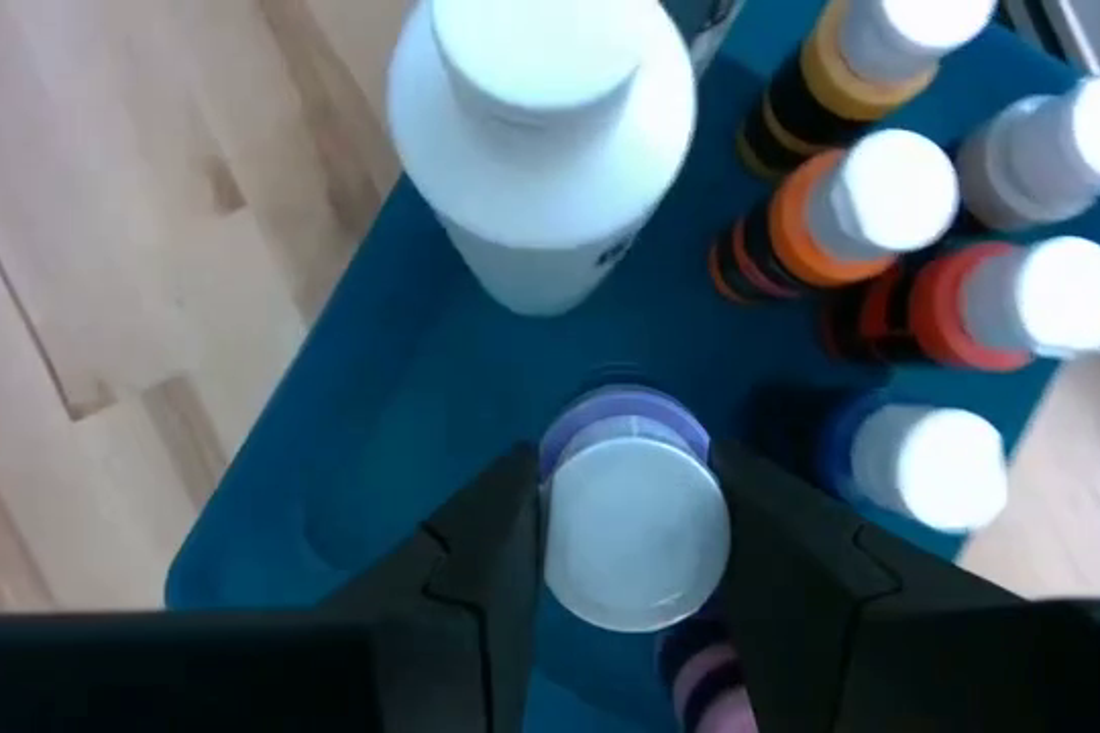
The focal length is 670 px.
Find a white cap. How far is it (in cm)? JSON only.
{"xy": [638, 546], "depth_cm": 9.0}
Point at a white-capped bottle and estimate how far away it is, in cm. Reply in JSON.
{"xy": [542, 84], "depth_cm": 7.9}
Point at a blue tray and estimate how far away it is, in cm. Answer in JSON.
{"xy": [428, 379], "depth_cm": 23.9}
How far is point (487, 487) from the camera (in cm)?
8.6
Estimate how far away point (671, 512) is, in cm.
9.0
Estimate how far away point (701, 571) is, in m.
0.090
